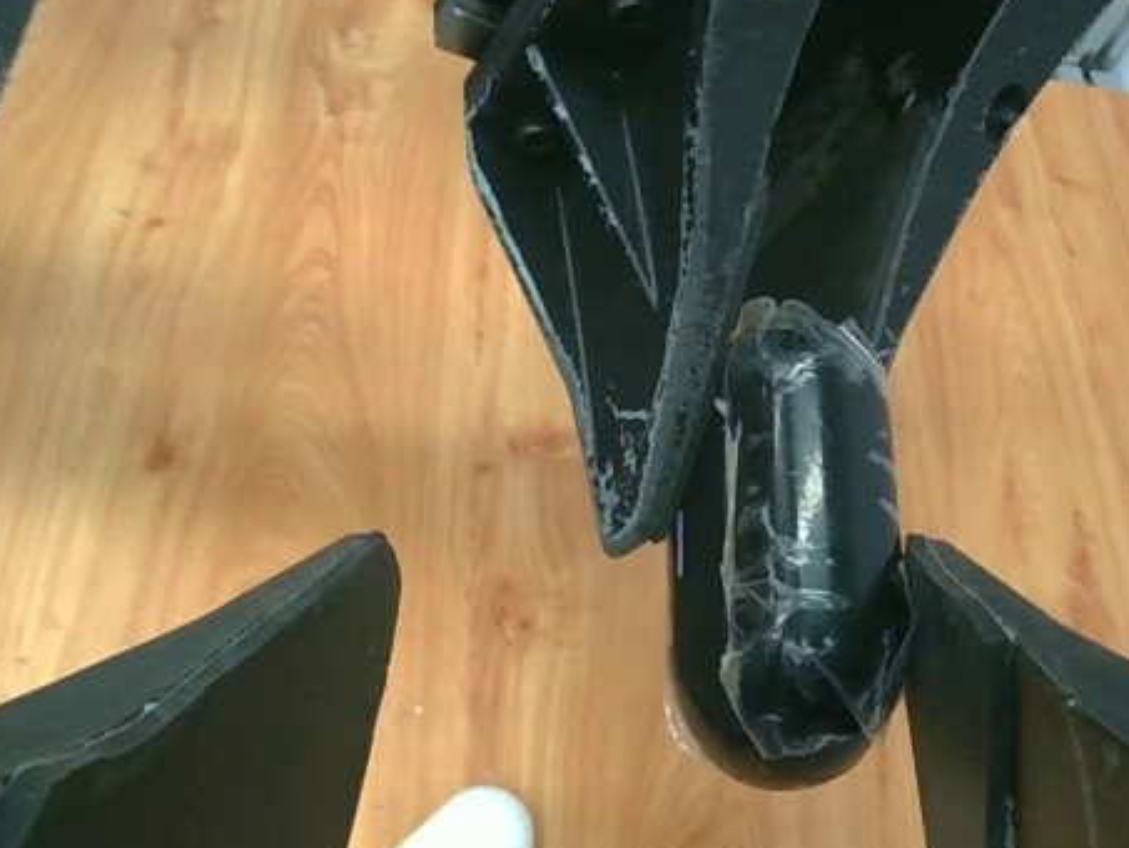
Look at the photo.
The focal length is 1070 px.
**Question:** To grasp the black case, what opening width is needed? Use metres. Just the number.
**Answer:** 0.032

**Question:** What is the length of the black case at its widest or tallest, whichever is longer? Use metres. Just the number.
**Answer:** 0.067

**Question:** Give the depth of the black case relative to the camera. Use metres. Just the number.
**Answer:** 0.136

